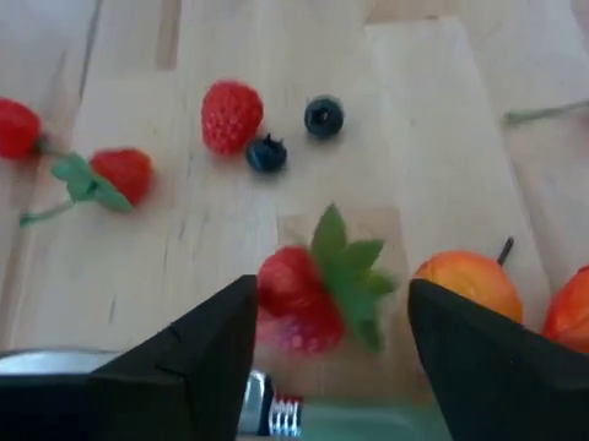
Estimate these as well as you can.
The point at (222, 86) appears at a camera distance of 0.149 m.
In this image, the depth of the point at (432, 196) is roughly 0.142 m.
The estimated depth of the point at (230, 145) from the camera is 0.150 m.
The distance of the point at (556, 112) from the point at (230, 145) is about 0.126 m.
